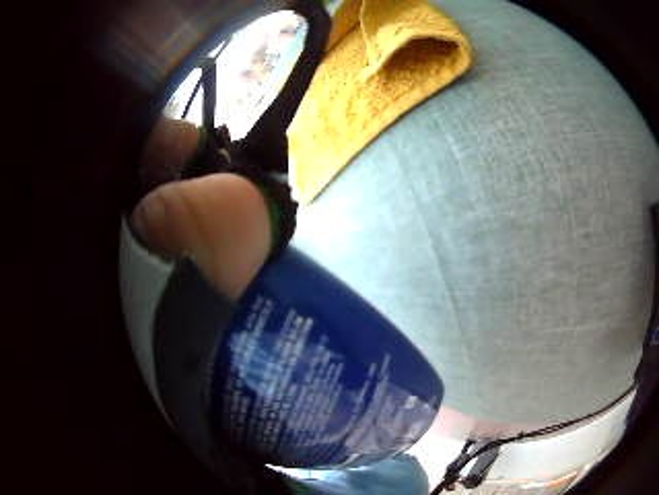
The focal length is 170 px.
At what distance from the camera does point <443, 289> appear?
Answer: 110mm
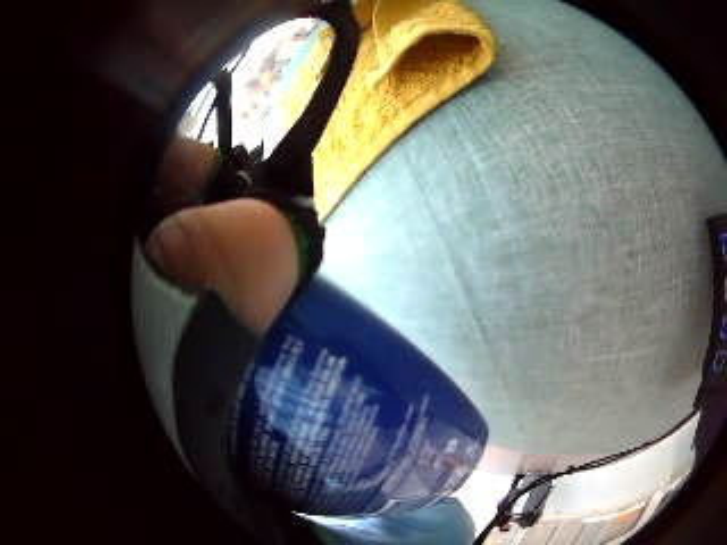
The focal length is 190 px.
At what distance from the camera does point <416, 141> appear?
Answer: 85mm
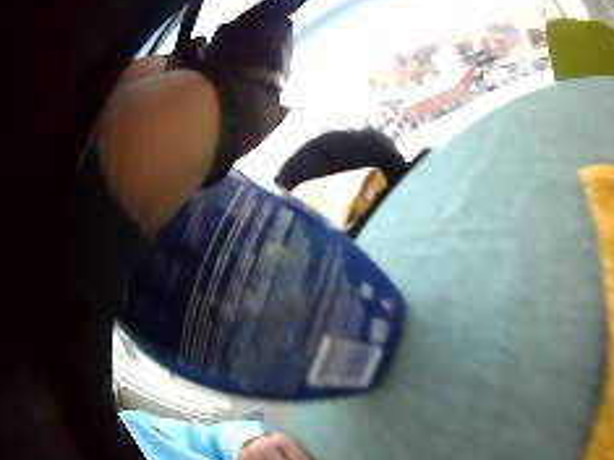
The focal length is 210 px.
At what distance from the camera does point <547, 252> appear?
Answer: 64mm
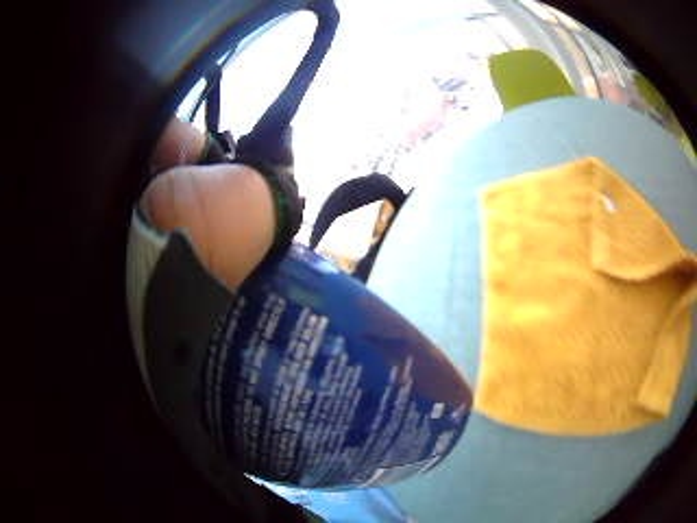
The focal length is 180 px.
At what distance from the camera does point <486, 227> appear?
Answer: 208mm
